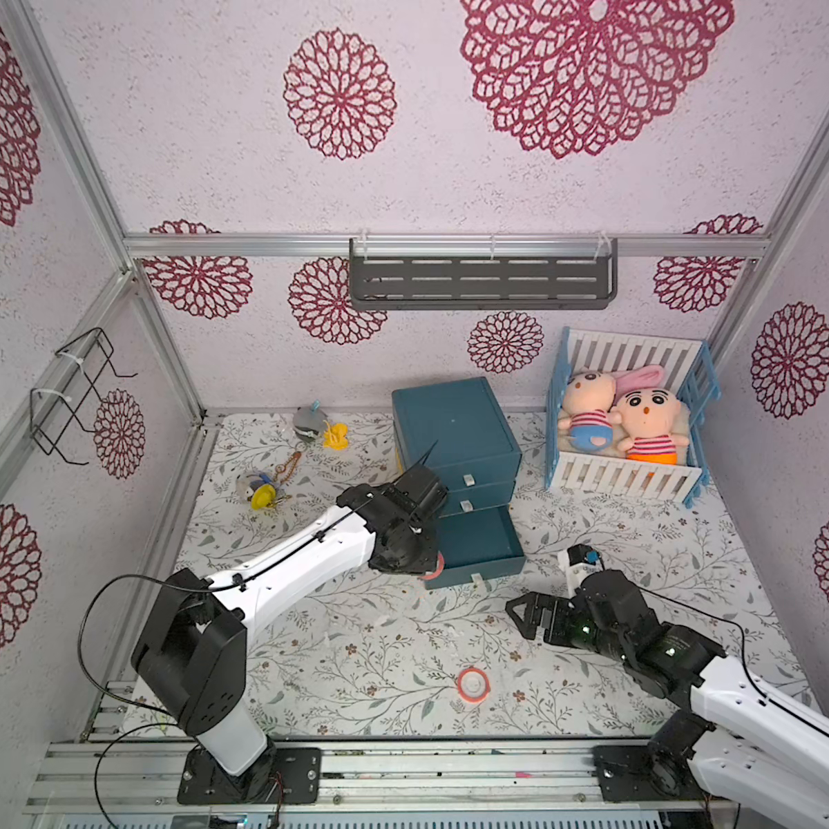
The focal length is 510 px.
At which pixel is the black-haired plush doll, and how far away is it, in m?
(647, 412), 1.026 m
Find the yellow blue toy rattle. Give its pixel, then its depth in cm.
(287, 472), 111.9 cm
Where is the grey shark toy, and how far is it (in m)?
(309, 423), 1.146 m
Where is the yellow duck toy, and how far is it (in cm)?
(336, 437), 116.7 cm
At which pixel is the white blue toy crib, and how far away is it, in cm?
(626, 414), 104.3 cm
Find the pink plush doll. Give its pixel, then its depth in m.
(588, 420), 1.061 m
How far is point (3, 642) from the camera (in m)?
0.702
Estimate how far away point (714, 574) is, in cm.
97.1
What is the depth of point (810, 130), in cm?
82.9
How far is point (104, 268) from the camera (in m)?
0.929
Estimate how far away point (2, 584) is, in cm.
69.8
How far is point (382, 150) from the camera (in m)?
0.844
